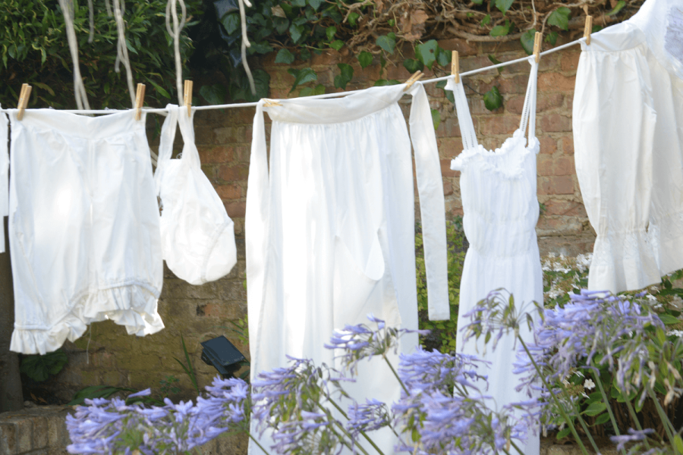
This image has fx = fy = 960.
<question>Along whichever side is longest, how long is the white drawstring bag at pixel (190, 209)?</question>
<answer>1.3 ft</answer>
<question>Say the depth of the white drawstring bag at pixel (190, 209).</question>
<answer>7.1 ft</answer>
